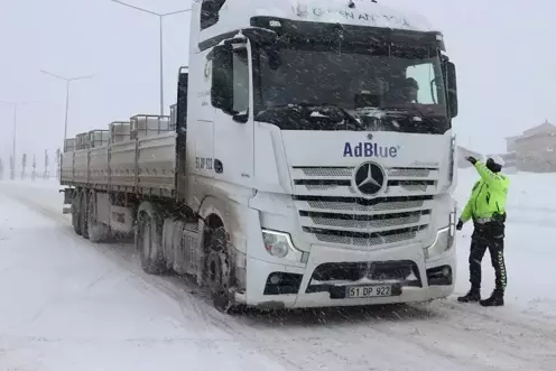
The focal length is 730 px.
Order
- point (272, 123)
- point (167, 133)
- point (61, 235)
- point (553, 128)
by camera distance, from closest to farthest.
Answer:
point (272, 123) < point (167, 133) < point (61, 235) < point (553, 128)

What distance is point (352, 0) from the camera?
8.08 meters

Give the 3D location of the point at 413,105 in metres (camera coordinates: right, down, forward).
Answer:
(1.42, -0.84, 7.63)

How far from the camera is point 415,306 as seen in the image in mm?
8652

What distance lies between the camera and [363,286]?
24.1 feet

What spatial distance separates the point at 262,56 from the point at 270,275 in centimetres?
216

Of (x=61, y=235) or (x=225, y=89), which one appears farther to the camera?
(x=61, y=235)

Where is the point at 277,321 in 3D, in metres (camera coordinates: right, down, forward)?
(0.00, 1.46, 7.91)

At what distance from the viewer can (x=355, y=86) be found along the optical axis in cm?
747

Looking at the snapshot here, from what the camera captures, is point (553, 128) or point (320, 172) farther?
point (553, 128)

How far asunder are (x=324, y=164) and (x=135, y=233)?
596 centimetres

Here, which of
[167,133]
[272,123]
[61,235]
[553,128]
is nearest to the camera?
[272,123]

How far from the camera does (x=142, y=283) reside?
10.4m

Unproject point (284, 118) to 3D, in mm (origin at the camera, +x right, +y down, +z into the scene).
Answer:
(60, -654, 7079)

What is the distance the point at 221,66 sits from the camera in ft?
24.8

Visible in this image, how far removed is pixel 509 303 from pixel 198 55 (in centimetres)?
472

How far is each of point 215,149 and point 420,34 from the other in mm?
2579

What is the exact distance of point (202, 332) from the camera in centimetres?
727

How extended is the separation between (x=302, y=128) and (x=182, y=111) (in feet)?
8.60

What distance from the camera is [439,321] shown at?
7.75 metres

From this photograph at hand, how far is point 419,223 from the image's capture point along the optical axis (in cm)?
753

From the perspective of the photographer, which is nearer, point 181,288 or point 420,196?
point 420,196

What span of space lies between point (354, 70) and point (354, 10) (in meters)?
0.77
